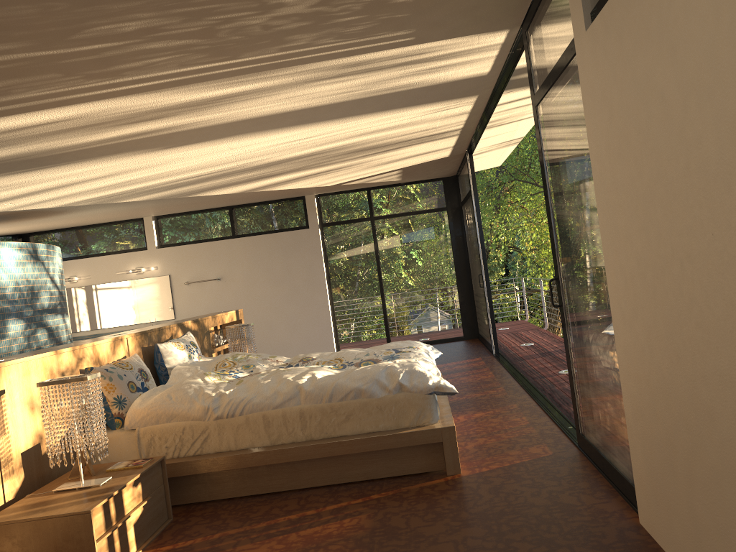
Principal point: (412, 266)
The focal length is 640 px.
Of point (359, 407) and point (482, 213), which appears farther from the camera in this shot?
point (482, 213)

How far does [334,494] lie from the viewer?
136 inches

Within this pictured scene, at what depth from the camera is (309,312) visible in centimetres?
952

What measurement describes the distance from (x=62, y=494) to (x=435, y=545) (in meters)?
1.72

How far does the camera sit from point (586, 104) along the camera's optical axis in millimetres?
2568

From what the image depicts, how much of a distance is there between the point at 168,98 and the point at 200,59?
1.48 feet

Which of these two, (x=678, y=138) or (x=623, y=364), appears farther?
(x=623, y=364)

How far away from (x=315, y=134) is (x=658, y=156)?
10.7ft

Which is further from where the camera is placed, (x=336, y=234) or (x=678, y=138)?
(x=336, y=234)

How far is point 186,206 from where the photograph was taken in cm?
770

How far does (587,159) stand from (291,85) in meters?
1.73

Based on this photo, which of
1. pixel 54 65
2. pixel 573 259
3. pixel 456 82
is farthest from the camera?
pixel 456 82

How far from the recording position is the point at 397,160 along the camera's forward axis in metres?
6.92

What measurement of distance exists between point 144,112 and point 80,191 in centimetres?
149

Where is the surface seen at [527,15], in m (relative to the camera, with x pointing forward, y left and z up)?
(3.51, -0.64, 1.39)

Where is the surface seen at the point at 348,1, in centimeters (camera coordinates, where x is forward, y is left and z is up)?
(272, 27, 114)

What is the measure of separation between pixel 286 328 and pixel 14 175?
6.03m

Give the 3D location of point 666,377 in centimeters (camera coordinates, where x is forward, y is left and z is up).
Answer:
(210, -84, -37)

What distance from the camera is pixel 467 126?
244 inches

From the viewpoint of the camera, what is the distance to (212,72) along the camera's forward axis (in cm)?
305

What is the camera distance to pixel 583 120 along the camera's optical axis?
2748 mm

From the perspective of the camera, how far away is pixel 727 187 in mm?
1538

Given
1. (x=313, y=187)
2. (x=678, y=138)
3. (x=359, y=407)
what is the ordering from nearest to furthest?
(x=678, y=138)
(x=359, y=407)
(x=313, y=187)
